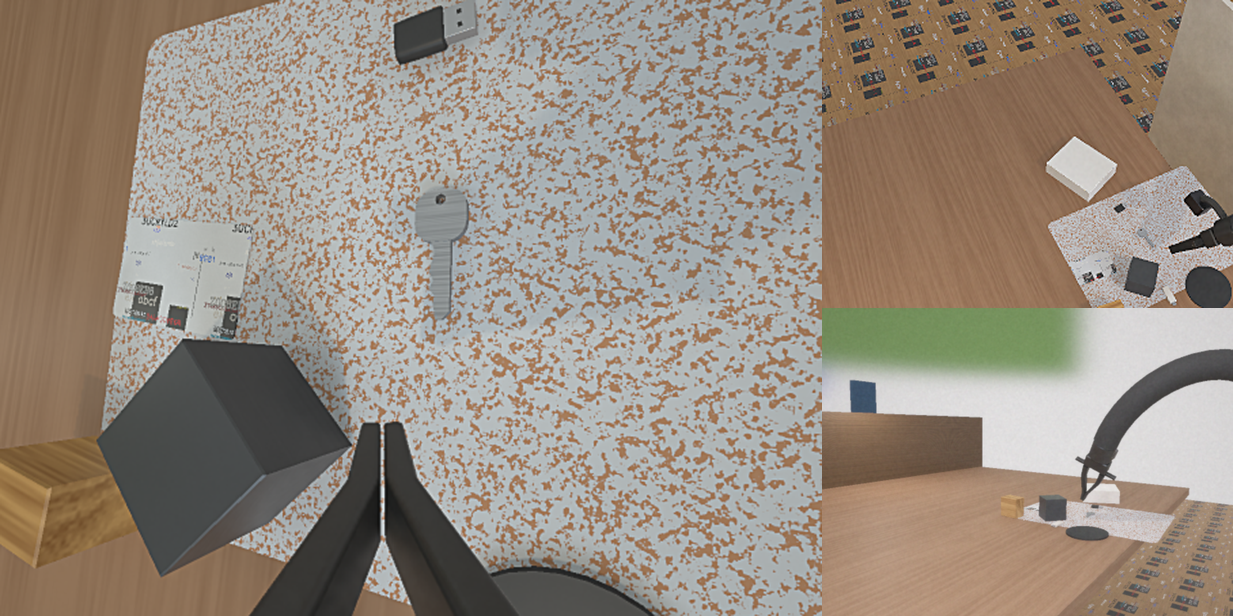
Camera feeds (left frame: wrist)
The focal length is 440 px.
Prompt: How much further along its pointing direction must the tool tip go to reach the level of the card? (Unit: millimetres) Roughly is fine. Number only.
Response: 123

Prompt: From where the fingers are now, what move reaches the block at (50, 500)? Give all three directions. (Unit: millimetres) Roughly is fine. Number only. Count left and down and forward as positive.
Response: [+129, +54, +52]

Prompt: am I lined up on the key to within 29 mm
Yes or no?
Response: No

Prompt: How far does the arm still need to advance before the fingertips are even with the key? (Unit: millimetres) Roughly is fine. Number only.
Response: 71

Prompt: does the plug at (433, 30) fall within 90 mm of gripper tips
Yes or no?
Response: No

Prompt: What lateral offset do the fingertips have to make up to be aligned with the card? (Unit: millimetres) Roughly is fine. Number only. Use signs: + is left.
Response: +98

